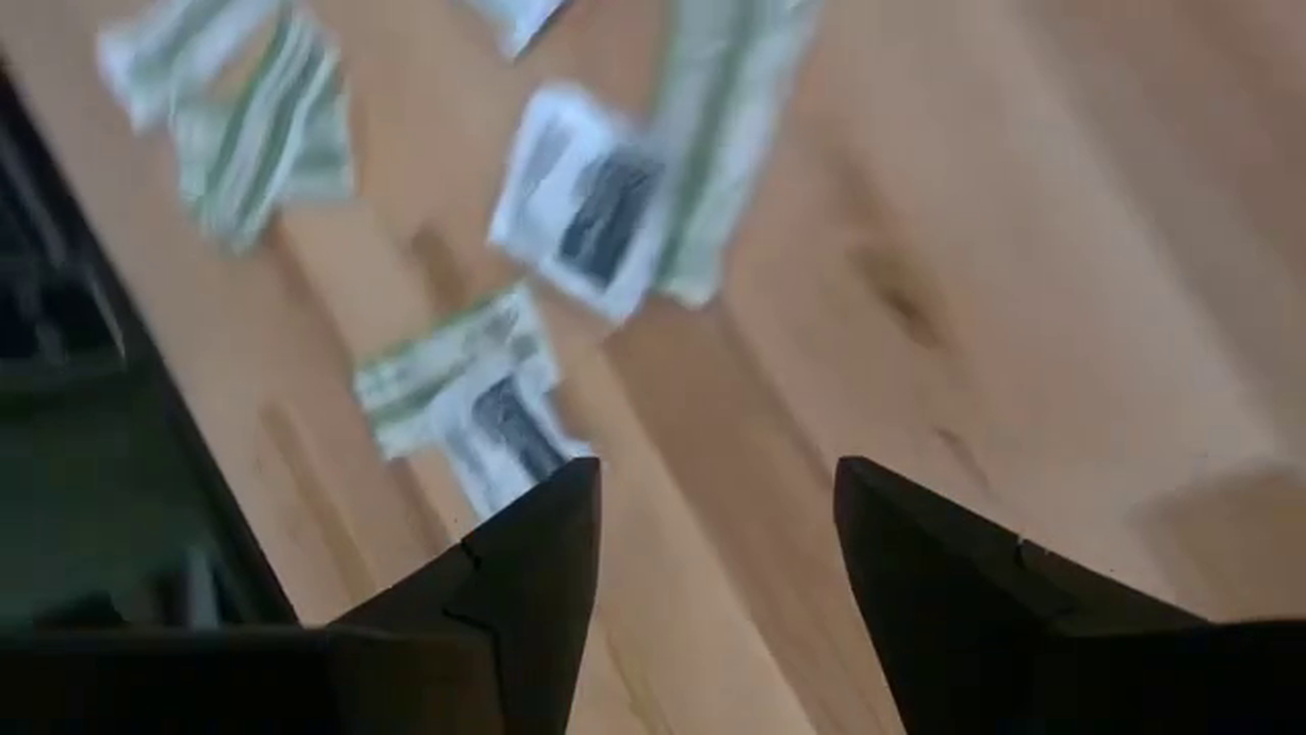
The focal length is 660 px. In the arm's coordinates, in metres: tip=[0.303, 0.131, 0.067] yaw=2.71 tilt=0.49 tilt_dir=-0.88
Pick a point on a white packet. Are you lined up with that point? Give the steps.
White packet: at (582, 205)
Spot straight below the gripper: (823, 402)
Gap right in the image ≈ -0.068 m
Gap up in the image ≈ 0.051 m
Image right, in the arm's axes = (cos(yaw), sin(yaw)) = (cos(2.71), sin(2.71)) = (-0.908, 0.418)
Image up, in the arm's axes = (-sin(yaw), cos(yaw)) = (-0.418, -0.908)
Move = gap right × image right + gap up × image up = -0.068 × (-0.908, 0.418) + 0.051 × (-0.418, -0.908) = (0.040, -0.075) m
Target = tip + move = (0.303, 0.131) + (0.040, -0.075) = (0.343, 0.056) m
Length of the move = √(0.040² + (-0.075)²) = 0.085 m
Lined up (within 0.02 m)? 0.085 ≥ 0.02, so no
